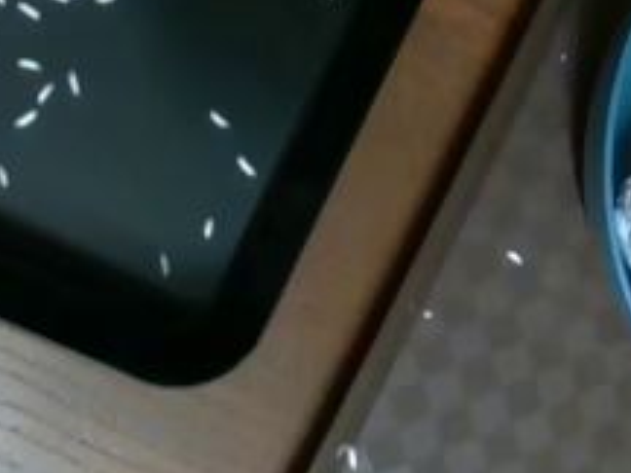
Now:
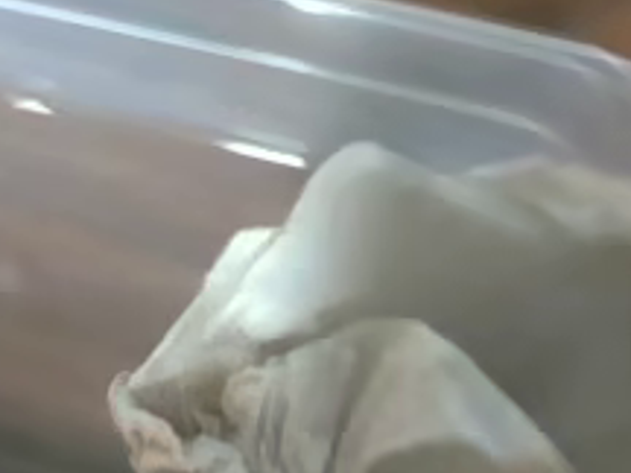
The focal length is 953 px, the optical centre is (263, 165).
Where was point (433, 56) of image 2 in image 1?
out of view
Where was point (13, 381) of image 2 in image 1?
out of view
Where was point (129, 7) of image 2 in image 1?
out of view
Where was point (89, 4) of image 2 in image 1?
out of view
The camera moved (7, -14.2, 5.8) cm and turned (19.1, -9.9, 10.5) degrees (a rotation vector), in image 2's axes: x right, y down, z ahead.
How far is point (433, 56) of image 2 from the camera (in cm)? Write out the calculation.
Same point in image 1: out of view, so can't triangulate
Estimated depth ~ 21.1 cm
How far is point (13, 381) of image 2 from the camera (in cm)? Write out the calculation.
Same point in image 1: out of view, so can't triangulate
Estimated depth ~ 28.0 cm
